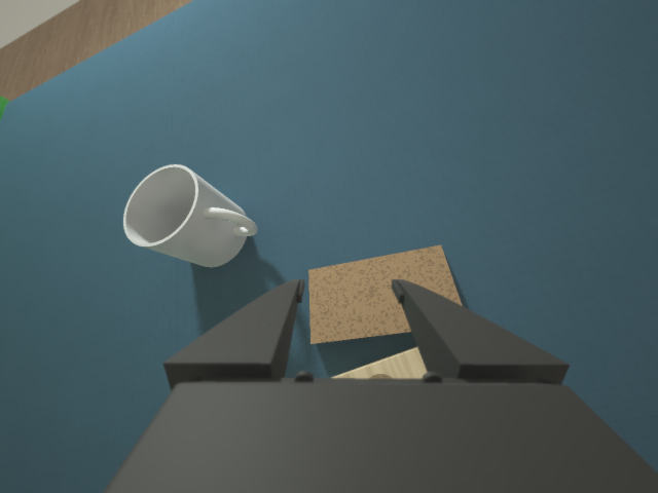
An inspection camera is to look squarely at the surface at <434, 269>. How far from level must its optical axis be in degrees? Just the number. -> 79
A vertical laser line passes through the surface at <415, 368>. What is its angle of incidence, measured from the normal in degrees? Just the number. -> 0
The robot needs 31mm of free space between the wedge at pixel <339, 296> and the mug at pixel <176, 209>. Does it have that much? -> Yes
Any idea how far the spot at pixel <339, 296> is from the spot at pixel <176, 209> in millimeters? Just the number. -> 218
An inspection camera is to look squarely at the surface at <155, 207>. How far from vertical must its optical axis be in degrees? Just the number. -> 90
